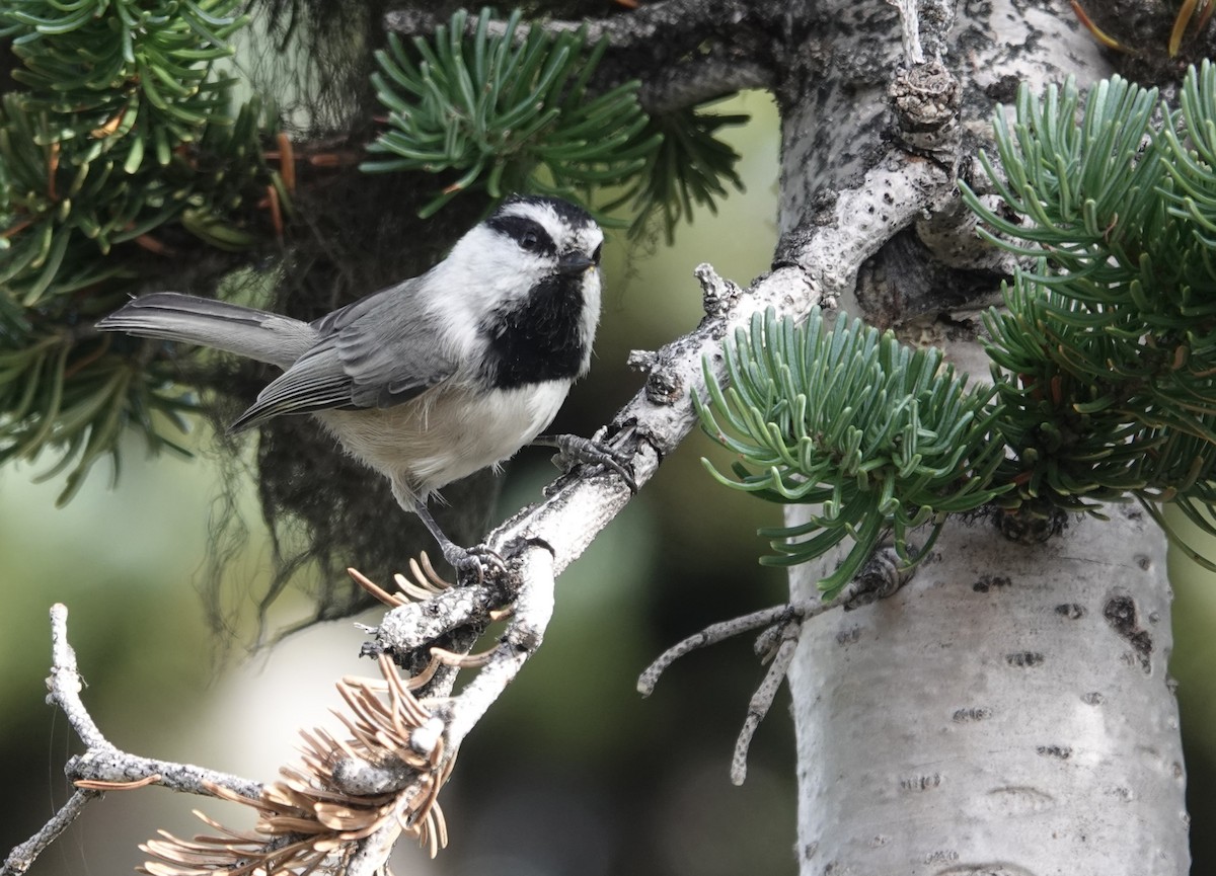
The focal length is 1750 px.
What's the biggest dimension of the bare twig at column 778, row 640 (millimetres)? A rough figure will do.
56mm
